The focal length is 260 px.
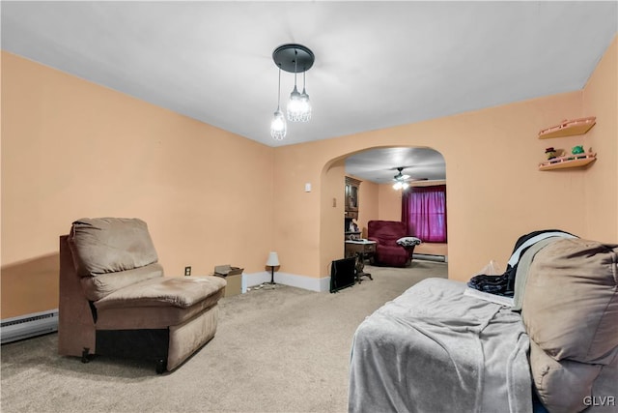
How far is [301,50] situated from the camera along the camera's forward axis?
189cm

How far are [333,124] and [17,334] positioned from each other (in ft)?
11.8

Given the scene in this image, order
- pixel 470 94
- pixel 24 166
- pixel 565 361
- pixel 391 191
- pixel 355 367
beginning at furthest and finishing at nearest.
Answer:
pixel 391 191 > pixel 470 94 > pixel 24 166 > pixel 355 367 > pixel 565 361

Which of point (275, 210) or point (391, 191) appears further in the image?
point (391, 191)

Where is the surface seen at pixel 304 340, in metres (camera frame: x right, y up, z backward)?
(-0.04, -1.13, -2.22)

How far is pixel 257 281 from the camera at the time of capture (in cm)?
413

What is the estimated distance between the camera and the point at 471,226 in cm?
291

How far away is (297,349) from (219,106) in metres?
2.58

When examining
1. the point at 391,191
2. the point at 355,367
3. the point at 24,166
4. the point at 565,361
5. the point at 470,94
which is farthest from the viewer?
the point at 391,191

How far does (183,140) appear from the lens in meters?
3.24

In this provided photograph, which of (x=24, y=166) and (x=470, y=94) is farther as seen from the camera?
(x=470, y=94)

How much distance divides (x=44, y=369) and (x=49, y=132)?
1855 millimetres

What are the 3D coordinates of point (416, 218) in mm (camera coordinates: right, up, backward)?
(3187, -343, -7777)

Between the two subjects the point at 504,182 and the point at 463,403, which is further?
the point at 504,182

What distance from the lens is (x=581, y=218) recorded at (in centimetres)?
244

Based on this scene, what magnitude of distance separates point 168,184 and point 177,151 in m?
0.42

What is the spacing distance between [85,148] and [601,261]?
138 inches

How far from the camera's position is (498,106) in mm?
2812

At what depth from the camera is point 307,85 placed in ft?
8.01

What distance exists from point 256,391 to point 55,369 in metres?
1.34

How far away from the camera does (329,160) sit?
13.1ft

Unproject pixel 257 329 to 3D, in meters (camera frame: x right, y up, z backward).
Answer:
(-0.48, -1.13, -2.42)

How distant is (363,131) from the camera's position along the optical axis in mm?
3684
